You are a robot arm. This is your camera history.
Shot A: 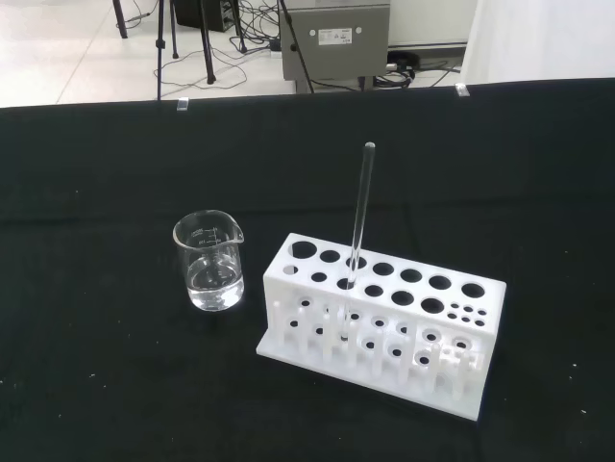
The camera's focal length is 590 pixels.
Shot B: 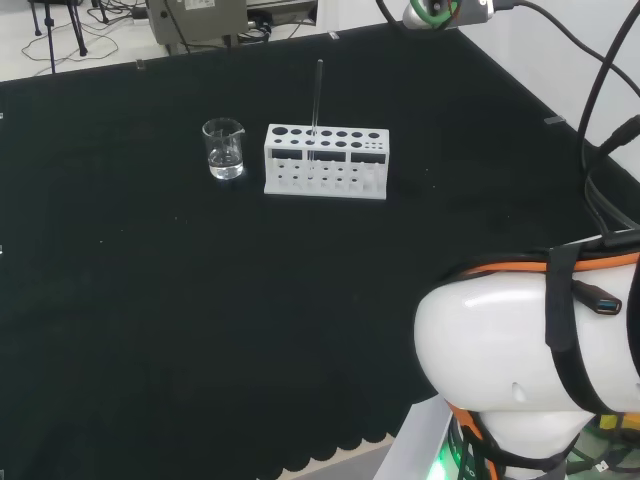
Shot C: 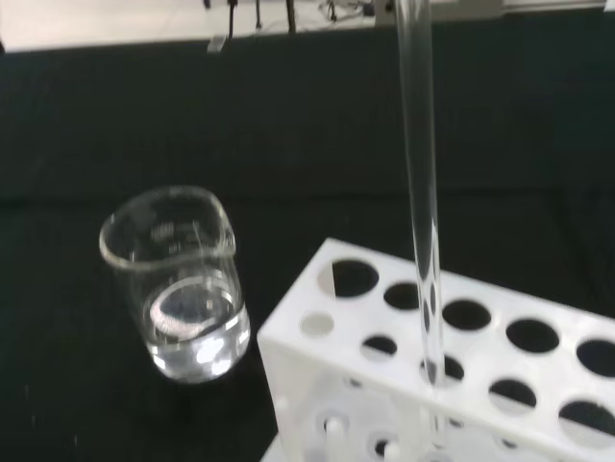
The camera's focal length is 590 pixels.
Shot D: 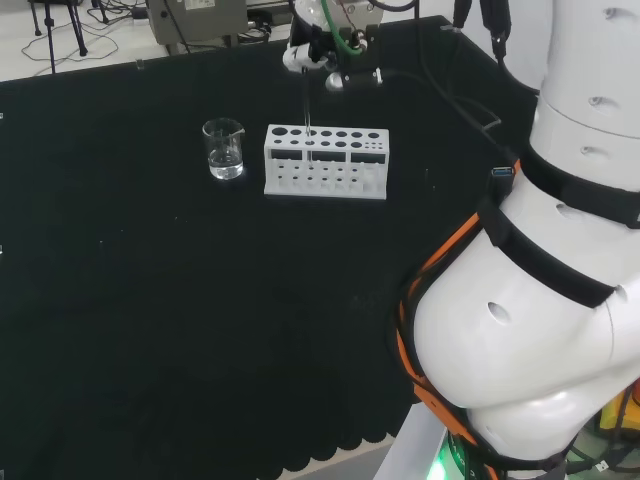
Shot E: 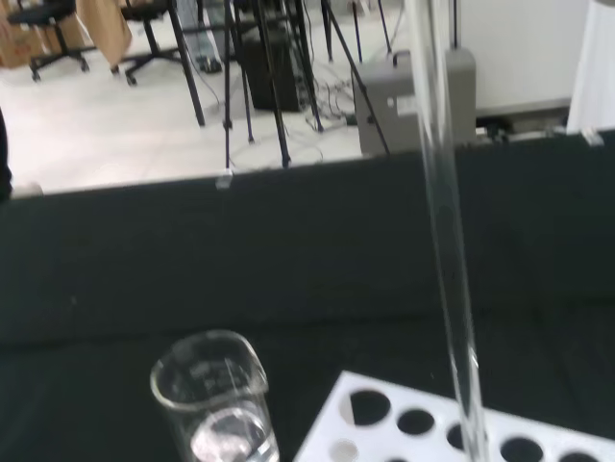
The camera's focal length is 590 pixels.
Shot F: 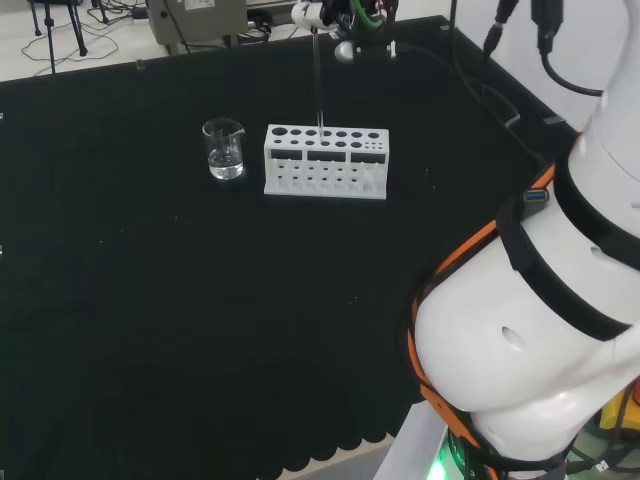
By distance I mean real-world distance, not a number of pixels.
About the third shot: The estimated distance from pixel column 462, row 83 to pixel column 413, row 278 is 0.38 m.
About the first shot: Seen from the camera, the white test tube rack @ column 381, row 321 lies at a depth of 0.57 m.
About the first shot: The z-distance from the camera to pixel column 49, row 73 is 2.91 m.
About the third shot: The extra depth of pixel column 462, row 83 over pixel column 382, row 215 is 0.14 m.
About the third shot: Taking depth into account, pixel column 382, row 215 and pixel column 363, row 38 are 0.34 m apart.
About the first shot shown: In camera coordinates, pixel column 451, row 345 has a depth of 0.55 m.
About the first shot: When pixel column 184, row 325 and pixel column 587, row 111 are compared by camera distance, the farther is pixel column 587, row 111.
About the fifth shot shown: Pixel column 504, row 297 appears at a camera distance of 0.54 m.
